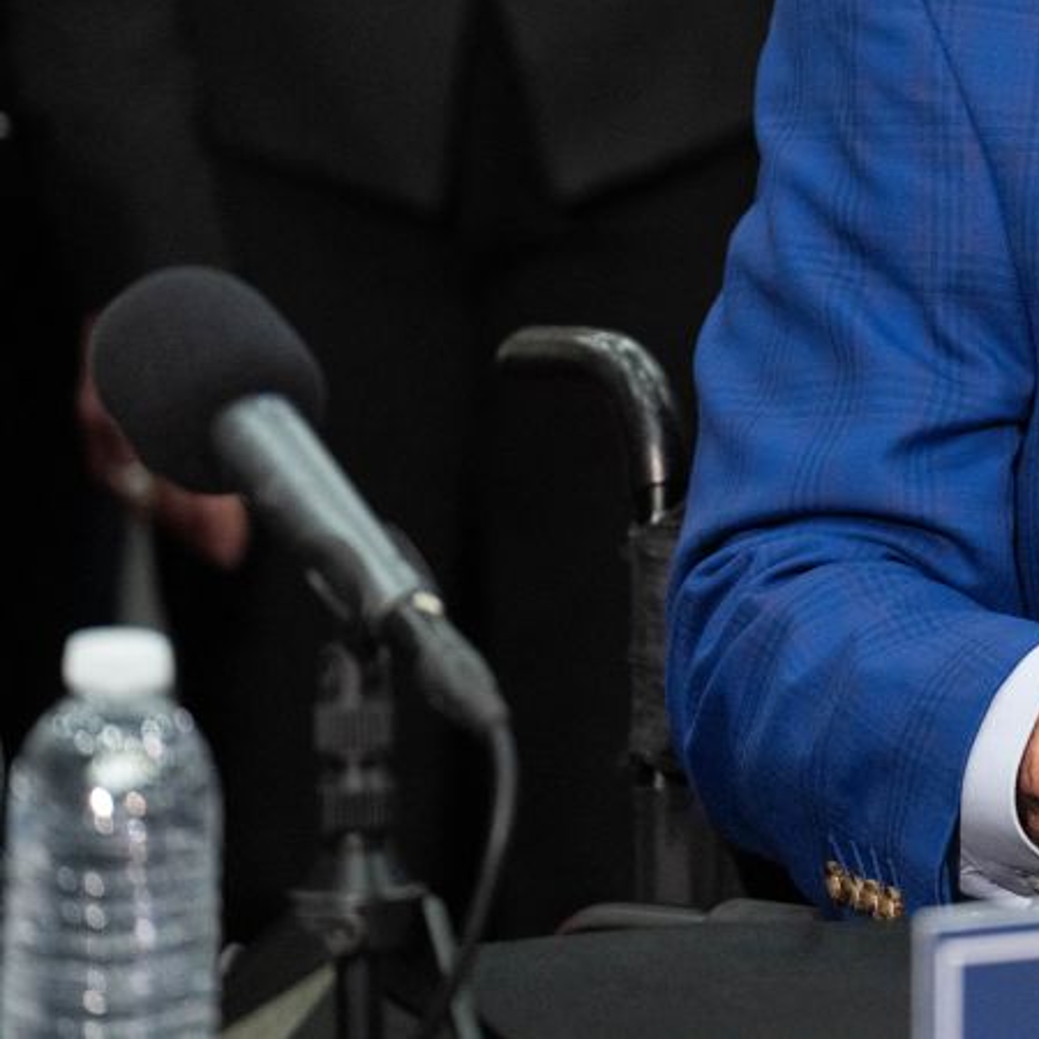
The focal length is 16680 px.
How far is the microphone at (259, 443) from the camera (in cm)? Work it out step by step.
Edges: (156, 270), (478, 739)
True size across the view: about 18.1 cm
Apparent size = sqrt((478 - 156)^2 + (739 - 270)^2) = 569 px
Depth = focal length * true size / apparent size = 16680 * 18.1 / 569 = 530.6 cm
